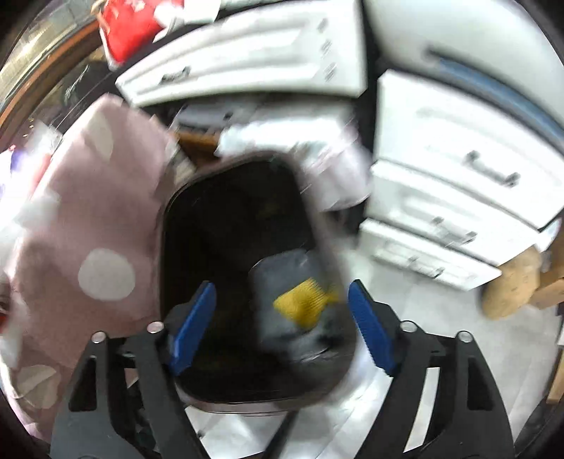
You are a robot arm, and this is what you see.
Query: Please tell me the depth of the spot at (253, 300) as seen from the camera. I need it in mm. Answer in a sentence.
Result: The spot at (253, 300) sits about 489 mm away.
Query: How far is the spot at (137, 212) from where the picture was taken, in mm? Tell me briefly.
Result: Close to 231 mm.
Query: How far are the spot at (137, 212) and the spot at (399, 207) from each other, in mm? Answer in a sentence.
Result: They're about 474 mm apart.
Query: Which is further into the scene, the spot at (399, 207) or the spot at (329, 60)? Answer in a sentence.
Result: My answer is the spot at (399, 207).
Query: I want to know how far the spot at (310, 161) is from the camera. I need it in mm. Tell me briefly.
Result: 389 mm from the camera.
